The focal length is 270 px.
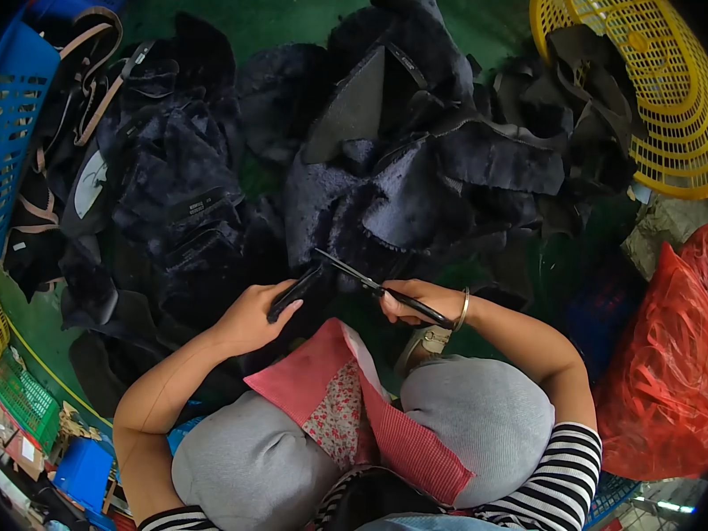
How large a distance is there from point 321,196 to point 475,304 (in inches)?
8.92

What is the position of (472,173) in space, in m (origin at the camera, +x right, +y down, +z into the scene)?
(0.159, -0.125, 0.329)

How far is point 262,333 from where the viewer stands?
0.286 meters

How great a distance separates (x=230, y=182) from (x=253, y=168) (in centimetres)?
8.8

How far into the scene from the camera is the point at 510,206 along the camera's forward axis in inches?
15.08

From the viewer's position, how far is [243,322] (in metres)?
0.278

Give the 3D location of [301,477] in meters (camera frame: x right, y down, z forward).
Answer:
(-0.047, 0.191, 0.187)

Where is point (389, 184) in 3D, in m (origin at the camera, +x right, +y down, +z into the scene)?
(0.045, -0.102, 0.335)

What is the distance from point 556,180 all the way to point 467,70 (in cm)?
26.2

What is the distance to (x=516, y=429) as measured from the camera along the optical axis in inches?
6.06

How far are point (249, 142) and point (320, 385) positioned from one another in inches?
14.82

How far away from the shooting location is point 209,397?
0.623 meters

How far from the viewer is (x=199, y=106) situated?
10.84 inches

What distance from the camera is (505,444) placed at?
148mm

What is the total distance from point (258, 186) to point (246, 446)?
382 millimetres

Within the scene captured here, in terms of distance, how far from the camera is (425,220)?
0.389 meters

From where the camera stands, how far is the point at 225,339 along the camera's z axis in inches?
10.56

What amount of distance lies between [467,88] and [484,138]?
0.088m
